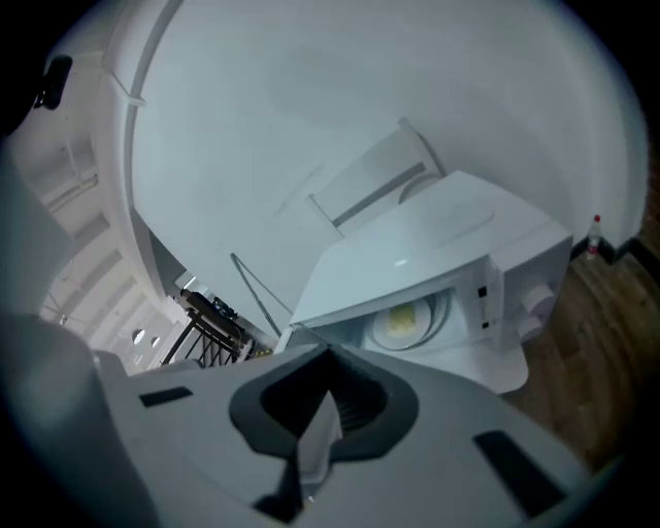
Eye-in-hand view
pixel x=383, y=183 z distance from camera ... 37.2 centimeters
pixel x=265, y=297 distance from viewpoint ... 90.2 centimeters
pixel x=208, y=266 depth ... 90.5 centimeters
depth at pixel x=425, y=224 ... 22.8 centimeters
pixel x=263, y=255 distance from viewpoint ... 68.8 centimeters
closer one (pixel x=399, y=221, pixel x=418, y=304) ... Pixel x=399, y=221
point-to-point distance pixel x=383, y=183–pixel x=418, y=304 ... 32.7 centimeters
